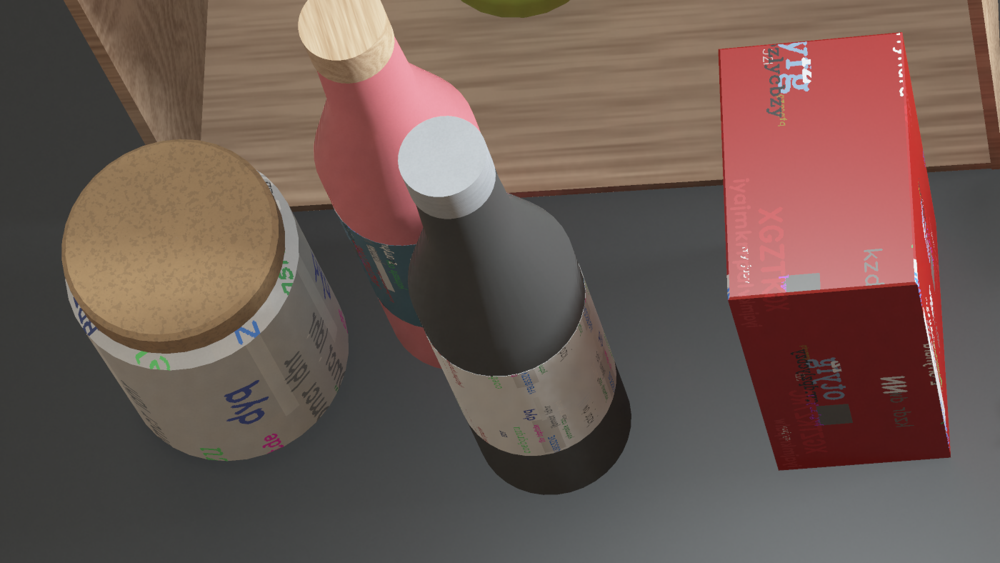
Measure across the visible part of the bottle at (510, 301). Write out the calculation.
Real size ≈ 5.9 cm
Edges: (426, 334), (582, 274)
Size in pixels = √((582 − 426)² + (334 − 274)²) = 167 px
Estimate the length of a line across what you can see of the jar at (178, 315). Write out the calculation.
Real size ≈ 8.7 cm
Edges: (106, 363), (303, 235)
Size in pixels = √((303 − 106)² + (363 − 235)²) = 235 px
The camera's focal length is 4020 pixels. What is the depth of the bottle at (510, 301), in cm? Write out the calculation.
Depth = focal length × real size / size in pixels = 4020 × 5.9 / 167 = 142.0 cm
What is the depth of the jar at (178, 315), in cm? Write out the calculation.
Depth = focal length × real size / size in pixels = 4020 × 8.7 / 235 = 148.8 cm
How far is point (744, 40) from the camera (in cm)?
158.8
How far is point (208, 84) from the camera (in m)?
1.62
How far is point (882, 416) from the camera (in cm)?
146.8
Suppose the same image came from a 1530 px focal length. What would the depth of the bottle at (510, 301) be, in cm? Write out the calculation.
Depth = focal length × real size / size in pixels = 1530 × 5.9 / 167 = 54.1 cm
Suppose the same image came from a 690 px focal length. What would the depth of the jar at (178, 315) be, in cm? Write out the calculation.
Depth = focal length × real size / size in pixels = 690 × 8.7 / 235 = 25.5 cm
